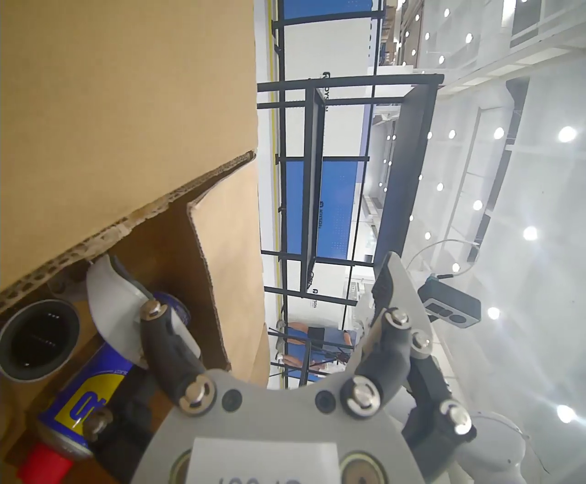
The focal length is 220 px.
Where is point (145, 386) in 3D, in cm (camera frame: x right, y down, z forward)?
(-5.0, 5.3, 7.9)

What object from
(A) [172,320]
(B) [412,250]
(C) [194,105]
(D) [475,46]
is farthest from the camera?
(B) [412,250]

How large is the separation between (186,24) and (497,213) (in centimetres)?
552.6

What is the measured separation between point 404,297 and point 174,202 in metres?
0.119

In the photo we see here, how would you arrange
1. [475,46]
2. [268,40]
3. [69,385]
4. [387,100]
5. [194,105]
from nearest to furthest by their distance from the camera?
[194,105] < [69,385] < [387,100] < [268,40] < [475,46]

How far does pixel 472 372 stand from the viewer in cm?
399.8

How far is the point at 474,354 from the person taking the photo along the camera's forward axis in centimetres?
411.3

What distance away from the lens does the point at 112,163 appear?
2.69 inches

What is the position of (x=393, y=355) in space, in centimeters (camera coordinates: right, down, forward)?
(3.5, 3.4, 6.7)

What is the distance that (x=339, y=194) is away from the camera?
113.40 inches

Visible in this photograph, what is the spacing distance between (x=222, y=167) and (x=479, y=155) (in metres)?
5.724

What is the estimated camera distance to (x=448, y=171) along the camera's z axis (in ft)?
15.075

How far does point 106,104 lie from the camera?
6.2cm

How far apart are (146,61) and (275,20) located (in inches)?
127.44

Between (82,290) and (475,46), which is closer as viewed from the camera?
(82,290)

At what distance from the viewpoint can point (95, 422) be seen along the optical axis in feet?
0.206

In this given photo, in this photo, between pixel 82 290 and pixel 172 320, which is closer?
pixel 172 320

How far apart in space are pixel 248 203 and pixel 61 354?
166 mm

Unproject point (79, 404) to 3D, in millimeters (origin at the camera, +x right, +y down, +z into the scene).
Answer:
(-166, 131, 165)

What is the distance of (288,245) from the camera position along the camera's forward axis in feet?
11.486

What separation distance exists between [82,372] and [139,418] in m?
0.182

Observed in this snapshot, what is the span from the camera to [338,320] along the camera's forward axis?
377.4 cm

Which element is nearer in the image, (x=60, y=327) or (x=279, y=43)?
(x=60, y=327)
